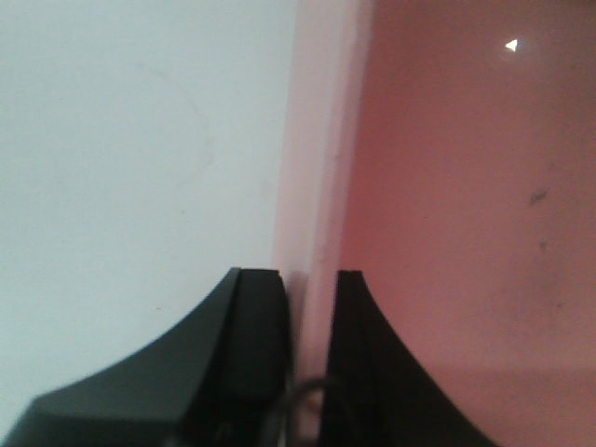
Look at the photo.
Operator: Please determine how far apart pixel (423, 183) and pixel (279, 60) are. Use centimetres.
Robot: 8.6 centimetres
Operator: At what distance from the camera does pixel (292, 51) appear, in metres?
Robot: 0.205 metres
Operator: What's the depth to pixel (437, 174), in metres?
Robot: 0.172 metres
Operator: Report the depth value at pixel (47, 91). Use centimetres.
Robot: 18.7 centimetres
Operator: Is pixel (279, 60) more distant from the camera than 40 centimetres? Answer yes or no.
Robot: no
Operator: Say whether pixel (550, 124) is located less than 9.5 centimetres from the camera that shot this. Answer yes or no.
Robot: no
